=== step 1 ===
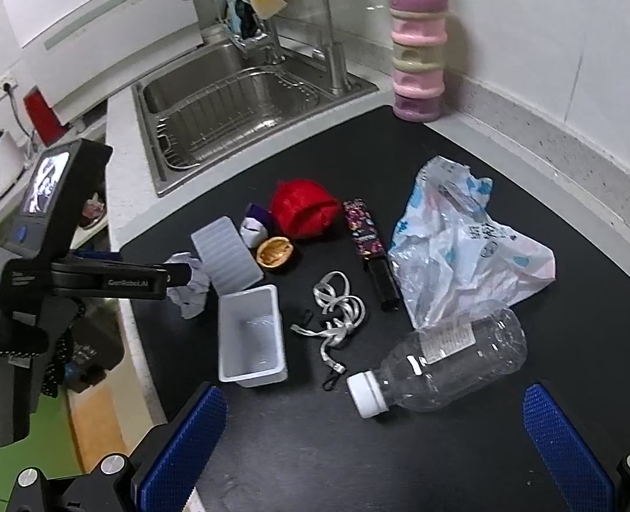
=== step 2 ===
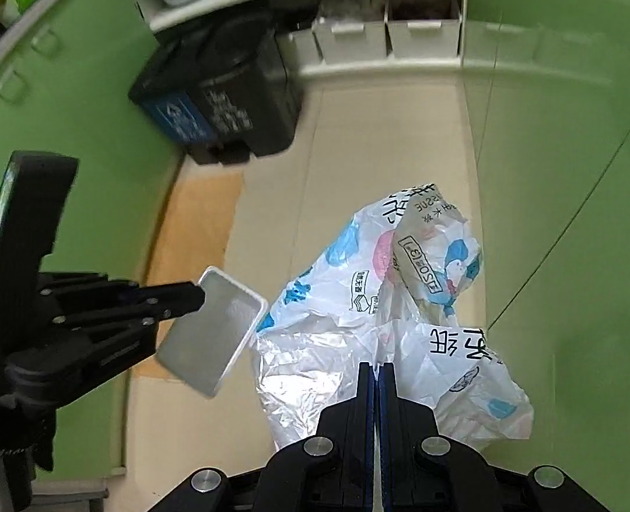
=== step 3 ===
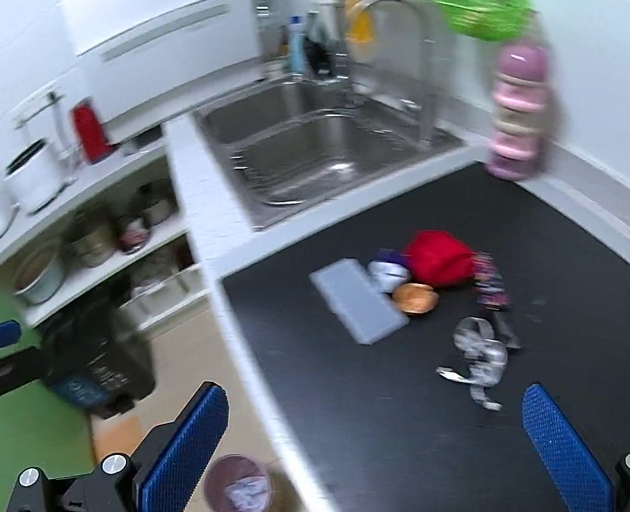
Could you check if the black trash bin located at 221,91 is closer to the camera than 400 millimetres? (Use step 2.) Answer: Nope
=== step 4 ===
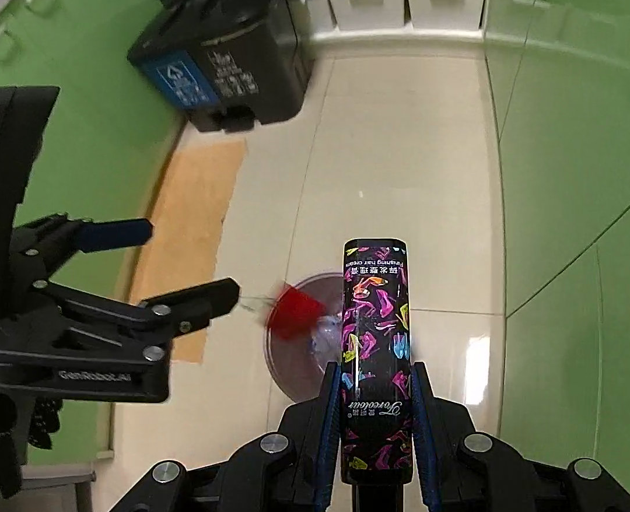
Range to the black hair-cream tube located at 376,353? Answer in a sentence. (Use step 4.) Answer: Its depth is about 108 millimetres.
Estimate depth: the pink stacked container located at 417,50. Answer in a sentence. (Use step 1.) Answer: I'd say 398 millimetres.
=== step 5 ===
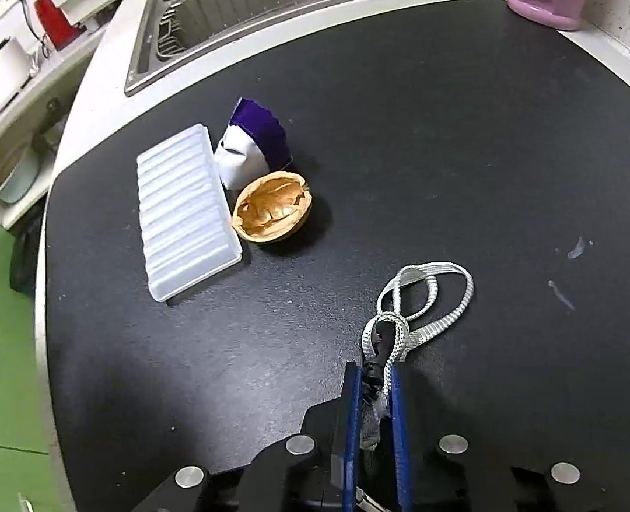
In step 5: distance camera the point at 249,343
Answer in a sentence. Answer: The camera is 147 millimetres from the point at 249,343.
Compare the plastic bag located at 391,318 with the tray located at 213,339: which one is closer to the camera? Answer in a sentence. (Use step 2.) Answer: The plastic bag is the nearer one.
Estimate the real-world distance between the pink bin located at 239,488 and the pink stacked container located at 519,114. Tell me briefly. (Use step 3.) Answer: Somewhere around 1156 millimetres.
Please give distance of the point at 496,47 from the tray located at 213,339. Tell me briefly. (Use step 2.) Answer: Around 590 millimetres, point to point.
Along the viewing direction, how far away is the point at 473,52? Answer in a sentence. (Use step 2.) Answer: I'd estimate 694 millimetres.
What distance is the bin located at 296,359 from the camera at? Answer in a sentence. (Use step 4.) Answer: The camera is 592 millimetres from the bin located at 296,359.
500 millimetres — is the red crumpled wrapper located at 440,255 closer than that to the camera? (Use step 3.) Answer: Yep
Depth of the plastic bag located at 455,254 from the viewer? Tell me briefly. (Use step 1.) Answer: Estimated at 266 millimetres.
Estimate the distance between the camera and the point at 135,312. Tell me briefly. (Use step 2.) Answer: About 186 millimetres.
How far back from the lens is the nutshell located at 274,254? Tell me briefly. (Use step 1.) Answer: Around 362 millimetres.
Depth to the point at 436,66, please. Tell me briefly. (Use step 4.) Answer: Roughly 906 millimetres from the viewpoint.
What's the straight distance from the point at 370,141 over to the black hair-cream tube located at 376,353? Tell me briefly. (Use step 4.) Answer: About 825 millimetres apart.
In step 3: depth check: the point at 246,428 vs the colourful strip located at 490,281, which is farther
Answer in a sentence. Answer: The point at 246,428 lies farther out.
